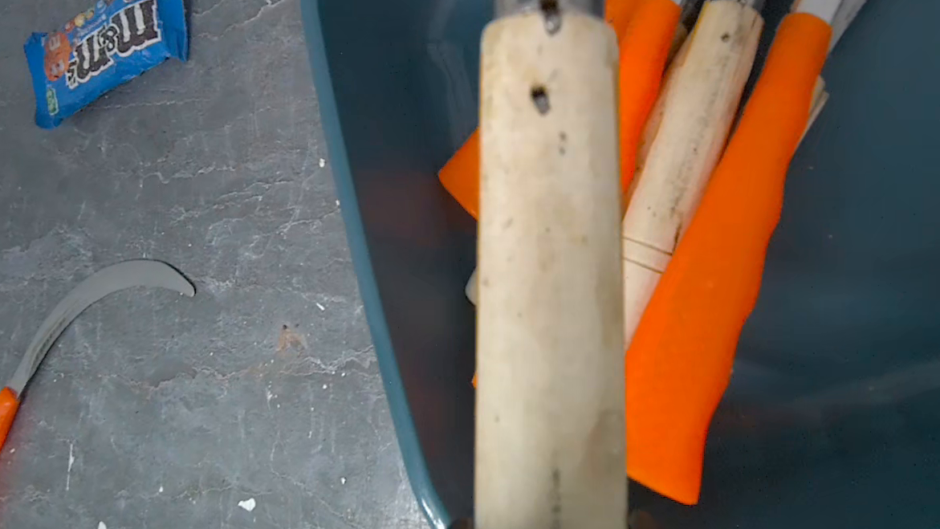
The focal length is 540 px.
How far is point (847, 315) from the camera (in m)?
0.188
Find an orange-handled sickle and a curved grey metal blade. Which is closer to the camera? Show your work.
Orange-handled sickle: pixel (710, 286), depth ≈ 15.6 cm
Curved grey metal blade: pixel (132, 273), depth ≈ 32.3 cm
Depths: 15.6 < 32.3
Answer: orange-handled sickle
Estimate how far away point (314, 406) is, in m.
0.271
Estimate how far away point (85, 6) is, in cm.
36.2
